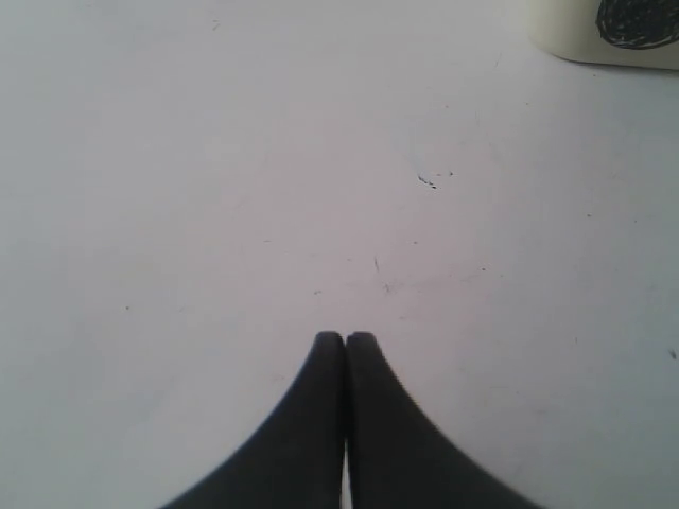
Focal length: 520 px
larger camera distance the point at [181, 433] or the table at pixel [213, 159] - the table at pixel [213, 159]
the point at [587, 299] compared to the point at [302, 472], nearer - the point at [302, 472]
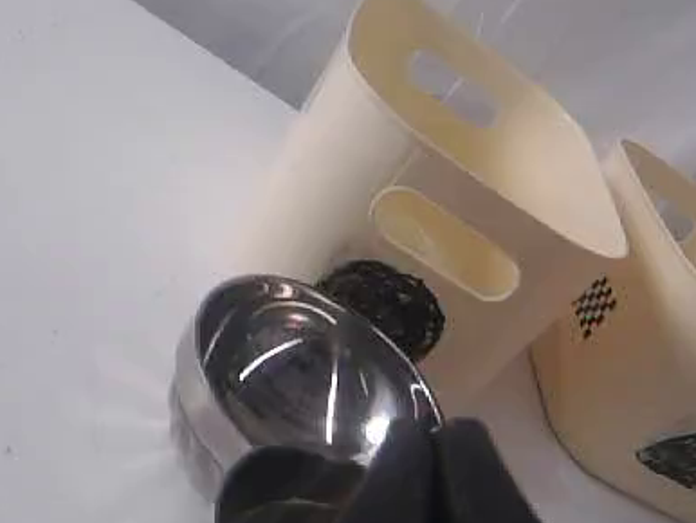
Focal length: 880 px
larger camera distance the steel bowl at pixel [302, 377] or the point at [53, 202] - the point at [53, 202]
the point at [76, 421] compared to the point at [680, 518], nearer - the point at [76, 421]
